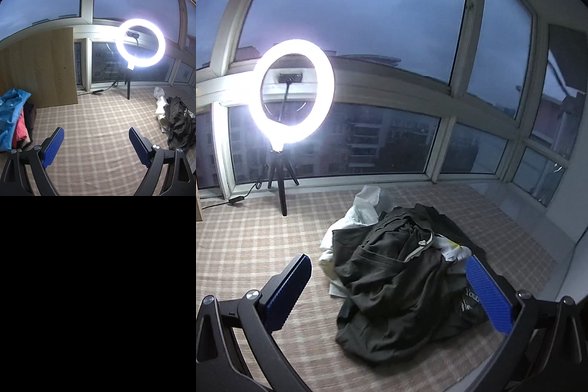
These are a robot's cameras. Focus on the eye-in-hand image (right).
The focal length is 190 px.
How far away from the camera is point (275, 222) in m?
0.457

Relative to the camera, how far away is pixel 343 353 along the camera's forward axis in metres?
0.228

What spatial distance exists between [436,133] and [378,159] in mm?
296

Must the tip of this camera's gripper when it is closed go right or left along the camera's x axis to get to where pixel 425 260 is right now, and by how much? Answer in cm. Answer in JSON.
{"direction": "right", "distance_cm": 6.9}

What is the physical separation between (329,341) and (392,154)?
2.251 feet

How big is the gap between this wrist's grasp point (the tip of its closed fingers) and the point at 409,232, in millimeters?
279

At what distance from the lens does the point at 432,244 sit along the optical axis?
404 mm

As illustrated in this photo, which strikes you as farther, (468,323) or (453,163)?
(453,163)

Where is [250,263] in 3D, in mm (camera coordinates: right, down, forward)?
(-331, 157, 316)

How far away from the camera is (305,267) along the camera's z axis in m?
0.093

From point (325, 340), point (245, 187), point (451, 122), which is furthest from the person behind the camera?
point (451, 122)

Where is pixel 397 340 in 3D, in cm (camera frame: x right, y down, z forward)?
(1.0, 23.7, 23.7)

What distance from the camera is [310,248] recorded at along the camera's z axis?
419 millimetres

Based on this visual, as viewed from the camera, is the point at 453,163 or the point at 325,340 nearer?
the point at 325,340

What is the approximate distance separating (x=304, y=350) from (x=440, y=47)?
39.47 inches

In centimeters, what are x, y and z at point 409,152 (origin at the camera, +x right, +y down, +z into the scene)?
(7.6, -18.8, 79.6)

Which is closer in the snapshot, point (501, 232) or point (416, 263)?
point (416, 263)

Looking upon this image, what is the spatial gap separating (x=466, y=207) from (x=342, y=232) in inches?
22.18

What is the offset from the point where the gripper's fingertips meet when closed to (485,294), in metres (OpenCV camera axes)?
(0.053, 0.011, -0.049)

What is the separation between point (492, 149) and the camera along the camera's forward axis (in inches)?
41.19

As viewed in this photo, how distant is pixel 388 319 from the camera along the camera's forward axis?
27.1 cm

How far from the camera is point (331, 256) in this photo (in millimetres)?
346

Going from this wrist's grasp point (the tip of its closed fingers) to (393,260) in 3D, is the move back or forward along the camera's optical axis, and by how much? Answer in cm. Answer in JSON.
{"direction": "forward", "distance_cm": 18.8}

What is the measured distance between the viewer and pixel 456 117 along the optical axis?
0.728 meters

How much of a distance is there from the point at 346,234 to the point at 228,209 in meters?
0.448

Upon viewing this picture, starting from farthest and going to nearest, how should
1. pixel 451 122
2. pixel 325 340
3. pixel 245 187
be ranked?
1. pixel 451 122
2. pixel 245 187
3. pixel 325 340

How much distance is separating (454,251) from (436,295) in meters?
0.121
